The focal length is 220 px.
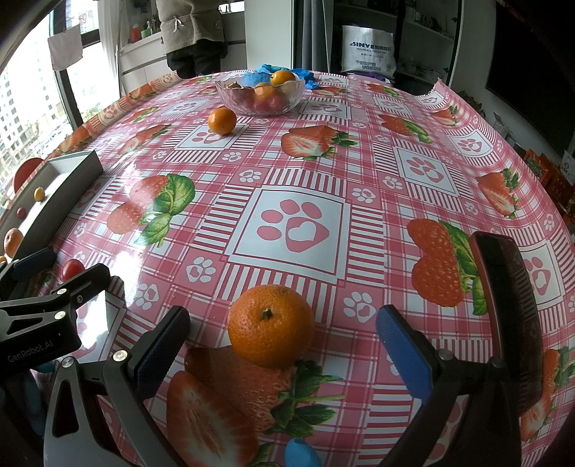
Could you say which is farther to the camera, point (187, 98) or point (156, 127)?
point (187, 98)

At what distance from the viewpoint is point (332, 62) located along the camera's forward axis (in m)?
0.891

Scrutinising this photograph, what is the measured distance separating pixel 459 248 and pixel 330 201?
117 millimetres

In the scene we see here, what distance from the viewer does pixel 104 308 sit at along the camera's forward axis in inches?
4.41

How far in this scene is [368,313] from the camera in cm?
11.4

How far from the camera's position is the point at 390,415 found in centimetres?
7.9

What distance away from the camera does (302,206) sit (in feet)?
0.527

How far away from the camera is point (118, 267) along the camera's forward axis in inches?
5.16

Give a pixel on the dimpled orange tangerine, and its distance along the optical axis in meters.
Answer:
(270,324), 0.084 meters

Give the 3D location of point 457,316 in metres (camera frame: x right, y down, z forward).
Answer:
(0.117, 0.047, 0.107)

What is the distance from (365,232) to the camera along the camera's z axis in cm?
14.7

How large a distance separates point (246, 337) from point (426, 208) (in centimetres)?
17.6

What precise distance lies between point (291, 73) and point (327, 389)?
0.370m

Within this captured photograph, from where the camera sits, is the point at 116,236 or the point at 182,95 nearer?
the point at 116,236

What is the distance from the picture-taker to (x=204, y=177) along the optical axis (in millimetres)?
186

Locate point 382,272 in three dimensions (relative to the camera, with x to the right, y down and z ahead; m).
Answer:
(0.064, 0.017, 0.129)

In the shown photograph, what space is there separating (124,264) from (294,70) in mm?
524

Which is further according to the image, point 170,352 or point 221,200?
point 221,200
